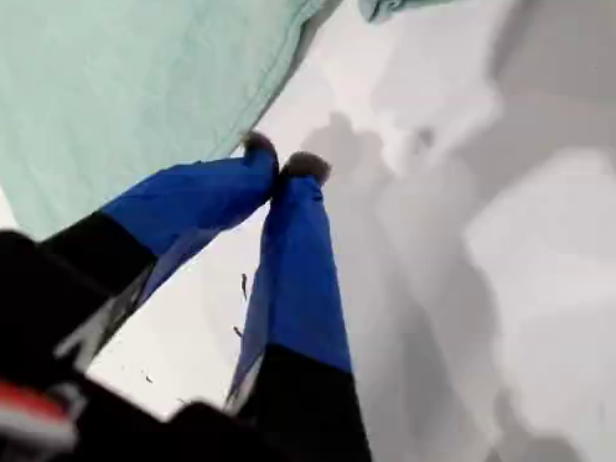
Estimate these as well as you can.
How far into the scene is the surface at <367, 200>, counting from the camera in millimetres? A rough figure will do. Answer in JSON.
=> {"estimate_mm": 198}
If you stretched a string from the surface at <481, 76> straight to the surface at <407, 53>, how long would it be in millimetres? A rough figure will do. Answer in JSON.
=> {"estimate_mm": 24}
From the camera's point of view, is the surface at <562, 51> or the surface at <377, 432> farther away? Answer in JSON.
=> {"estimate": "surface at <377, 432>"}
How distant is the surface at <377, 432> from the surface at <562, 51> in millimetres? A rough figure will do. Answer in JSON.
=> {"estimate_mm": 131}
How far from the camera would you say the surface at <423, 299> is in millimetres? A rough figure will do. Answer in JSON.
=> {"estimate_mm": 193}
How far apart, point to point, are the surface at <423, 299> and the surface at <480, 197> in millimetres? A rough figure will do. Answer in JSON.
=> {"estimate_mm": 36}
